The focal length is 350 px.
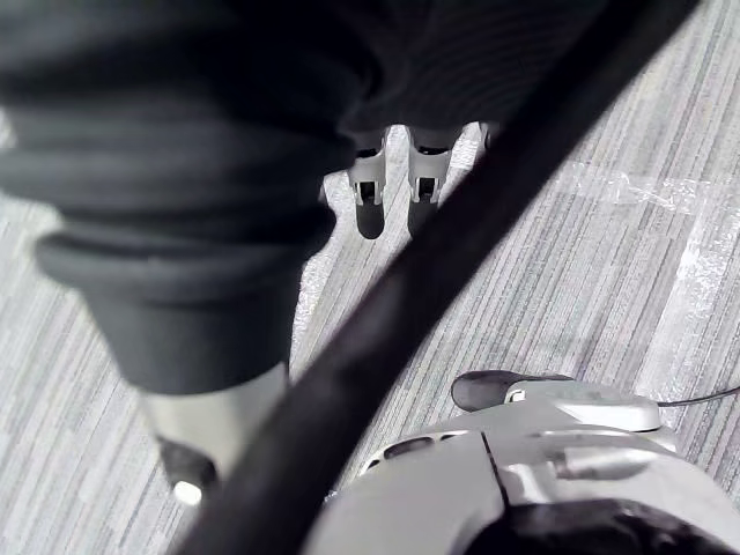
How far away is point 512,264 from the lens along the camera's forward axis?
0.58 m

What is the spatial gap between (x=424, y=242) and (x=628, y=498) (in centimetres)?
10.6

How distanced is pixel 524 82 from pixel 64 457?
1.04 m

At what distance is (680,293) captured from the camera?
520 millimetres

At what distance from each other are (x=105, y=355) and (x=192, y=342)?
911mm

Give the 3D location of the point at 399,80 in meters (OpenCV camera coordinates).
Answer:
(0.008, -0.041, 0.068)

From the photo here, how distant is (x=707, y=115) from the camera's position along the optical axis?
54.8cm

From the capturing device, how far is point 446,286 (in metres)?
0.08

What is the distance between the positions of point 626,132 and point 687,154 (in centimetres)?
9.6

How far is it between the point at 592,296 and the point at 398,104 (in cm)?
58.9

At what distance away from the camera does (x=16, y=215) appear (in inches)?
37.99

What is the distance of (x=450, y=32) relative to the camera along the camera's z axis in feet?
0.21

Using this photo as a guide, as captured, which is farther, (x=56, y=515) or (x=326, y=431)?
(x=56, y=515)

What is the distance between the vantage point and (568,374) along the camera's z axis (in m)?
0.54

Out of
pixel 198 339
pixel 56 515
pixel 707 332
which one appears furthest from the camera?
pixel 56 515

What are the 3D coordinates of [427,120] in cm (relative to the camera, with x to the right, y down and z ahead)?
(1.6, -4.1, 8.5)

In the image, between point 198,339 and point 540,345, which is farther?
point 540,345

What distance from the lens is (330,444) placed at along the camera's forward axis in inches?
2.79

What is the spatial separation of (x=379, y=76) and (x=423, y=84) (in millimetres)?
15

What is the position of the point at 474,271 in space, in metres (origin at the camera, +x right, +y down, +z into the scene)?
(0.026, -0.004, 0.079)

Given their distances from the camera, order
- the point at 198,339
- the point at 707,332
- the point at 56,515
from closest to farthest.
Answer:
the point at 198,339 → the point at 707,332 → the point at 56,515

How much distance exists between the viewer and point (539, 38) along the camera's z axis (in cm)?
6.9

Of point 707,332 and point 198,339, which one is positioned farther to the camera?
point 707,332
